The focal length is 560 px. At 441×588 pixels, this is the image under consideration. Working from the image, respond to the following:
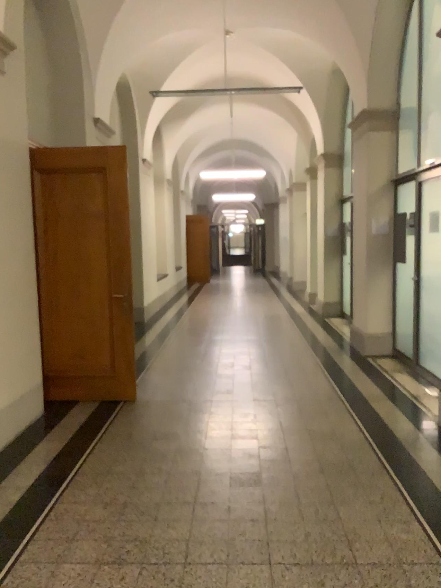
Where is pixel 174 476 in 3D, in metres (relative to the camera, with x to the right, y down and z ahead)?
(-0.29, 1.16, 3.53)

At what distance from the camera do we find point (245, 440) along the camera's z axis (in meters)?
4.13

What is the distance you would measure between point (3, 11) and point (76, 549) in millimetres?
3691

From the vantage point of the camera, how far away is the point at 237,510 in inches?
122

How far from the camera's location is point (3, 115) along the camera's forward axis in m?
4.15

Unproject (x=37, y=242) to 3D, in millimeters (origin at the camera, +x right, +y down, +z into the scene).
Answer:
(-1582, -442, 4816)

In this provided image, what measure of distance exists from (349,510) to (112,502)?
4.39ft

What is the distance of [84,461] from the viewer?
382 cm

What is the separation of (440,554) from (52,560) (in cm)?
185

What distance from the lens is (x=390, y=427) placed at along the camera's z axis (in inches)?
172

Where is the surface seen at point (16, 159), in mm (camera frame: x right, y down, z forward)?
(-1625, -1070, 4447)

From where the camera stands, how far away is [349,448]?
3.96 m

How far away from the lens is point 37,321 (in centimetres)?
483

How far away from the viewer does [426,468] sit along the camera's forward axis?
3.57 meters

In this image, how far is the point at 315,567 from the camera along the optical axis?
256 centimetres
